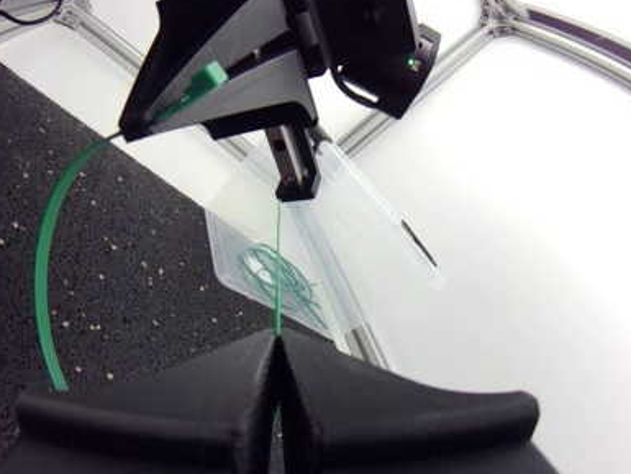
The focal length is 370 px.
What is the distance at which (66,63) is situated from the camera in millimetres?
416

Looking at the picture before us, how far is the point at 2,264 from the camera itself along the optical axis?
0.549 feet

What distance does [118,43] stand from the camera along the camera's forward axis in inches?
22.69

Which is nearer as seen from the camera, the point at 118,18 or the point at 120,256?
the point at 120,256

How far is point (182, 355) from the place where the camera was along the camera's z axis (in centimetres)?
26.3

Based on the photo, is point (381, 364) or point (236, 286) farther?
point (381, 364)

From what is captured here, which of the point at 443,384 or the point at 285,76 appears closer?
the point at 285,76

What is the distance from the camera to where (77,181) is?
0.929 ft

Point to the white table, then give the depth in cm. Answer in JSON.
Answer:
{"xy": [592, 192], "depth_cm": 50.0}

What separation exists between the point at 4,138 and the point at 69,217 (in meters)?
0.10

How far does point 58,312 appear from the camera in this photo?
0.19 m

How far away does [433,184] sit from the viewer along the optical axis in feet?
2.40

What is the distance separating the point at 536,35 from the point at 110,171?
3.037 feet

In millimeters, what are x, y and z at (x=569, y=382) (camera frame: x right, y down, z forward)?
(359, 199, 402)

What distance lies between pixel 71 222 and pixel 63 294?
73 mm

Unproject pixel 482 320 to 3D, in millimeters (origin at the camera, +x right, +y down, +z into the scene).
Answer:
(266, 130, 539)

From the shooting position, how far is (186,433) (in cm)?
3.3

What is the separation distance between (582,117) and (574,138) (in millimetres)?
59
